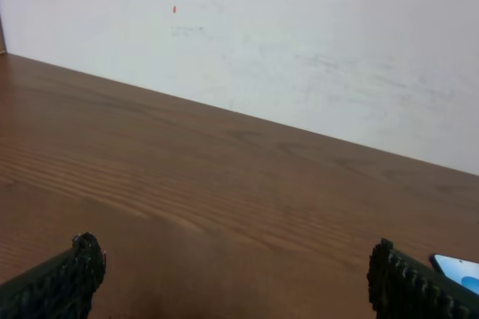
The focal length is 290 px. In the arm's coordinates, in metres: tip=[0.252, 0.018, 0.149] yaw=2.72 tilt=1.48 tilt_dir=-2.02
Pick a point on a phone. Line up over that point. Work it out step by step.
Phone: at (470, 274)
Spot straight below the gripper: below the picture
Offset right in the picture ≈ 0.328 m
Offset up in the picture ≈ 0.160 m
Picture right, in the arm's axes = (cos(yaw), sin(yaw)) = (cos(2.72), sin(2.72)) = (-0.912, 0.409)
Picture up, in the arm's axes = (-sin(yaw), cos(yaw)) = (-0.409, -0.912)
Move = offset right · picture right + offset up · picture up = 0.328 · (-0.912, 0.409) + 0.160 · (-0.409, -0.912) = (-0.365, -0.012) m
Target = tip + move = (0.252, 0.018) + (-0.365, -0.012) = (-0.113, 0.006) m
Length of the move = √((-0.365)² + (-0.012)²) = 0.365 m
Already lined up (within 0.02 m)? 0.365 ≥ 0.02, so no
